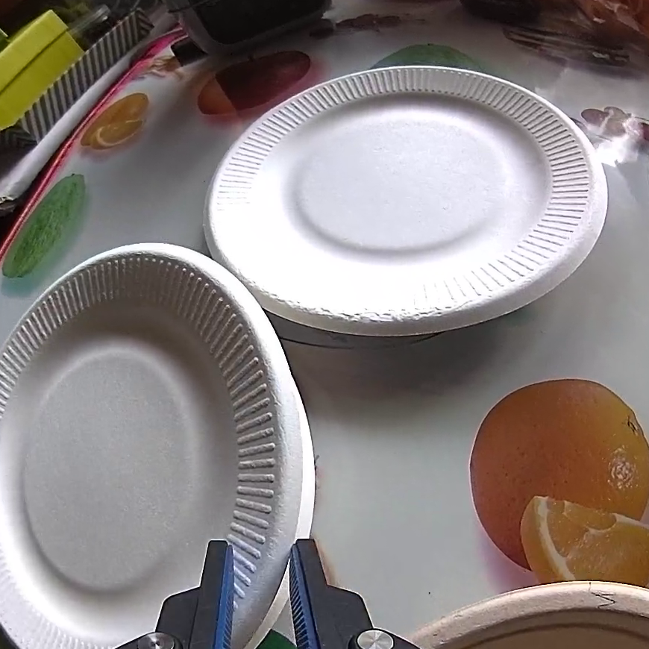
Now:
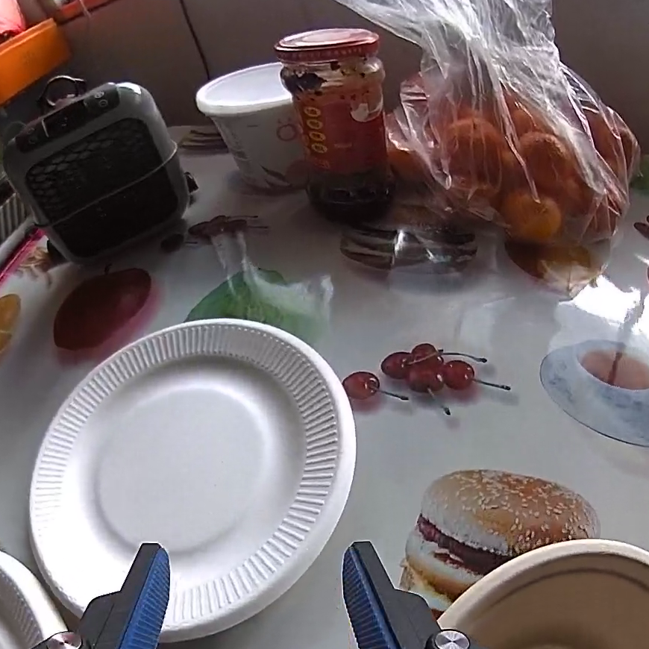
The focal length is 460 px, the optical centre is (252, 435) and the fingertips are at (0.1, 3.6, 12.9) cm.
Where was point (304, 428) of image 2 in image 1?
[544, 151]
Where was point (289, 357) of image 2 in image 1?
[511, 96]
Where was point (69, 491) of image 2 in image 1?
[260, 205]
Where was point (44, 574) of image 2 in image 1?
[234, 271]
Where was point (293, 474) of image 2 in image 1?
[540, 188]
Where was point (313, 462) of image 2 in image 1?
[562, 179]
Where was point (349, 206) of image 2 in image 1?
[506, 7]
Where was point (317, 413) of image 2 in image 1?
[555, 138]
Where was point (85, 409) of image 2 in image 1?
[268, 140]
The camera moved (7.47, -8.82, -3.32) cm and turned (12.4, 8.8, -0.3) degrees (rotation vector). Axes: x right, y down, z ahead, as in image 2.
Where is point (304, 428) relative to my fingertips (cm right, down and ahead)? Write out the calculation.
Match in image 1: (544, 151)
Lens distortion: too large to triangulate
Estimated depth: about 21.3 cm
Right of the camera = (x - centre x) * depth / focal length = (304 - 252) * 21.3 / 460 = 2.4 cm
Down from the camera = (y - centre y) * depth / focal length = (428 - 435) * 21.3 / 460 = -0.3 cm
Offset = (right, down, depth) - fingertips = (2.4, -0.3, 21.3) - (0.1, 3.6, 12.9) = (2.3, -3.9, 8.4) cm
If I closed now, would that point be between the fingertips? no
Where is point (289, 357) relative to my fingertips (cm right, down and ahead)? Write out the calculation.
Match in image 1: (511, 96)
Lens distortion: too large to triangulate
Estimated depth: about 23.2 cm
Right of the camera = (x - centre x) * depth / focal length = (289 - 252) * 23.2 / 460 = 1.9 cm
Down from the camera = (y - centre y) * depth / focal length = (357 - 435) * 23.2 / 460 = -3.9 cm
Offset = (right, down, depth) - fingertips = (1.9, -3.9, 23.2) - (0.1, 3.6, 12.9) = (1.8, -7.5, 10.3) cm
If I closed now, would that point be between the fingertips? no
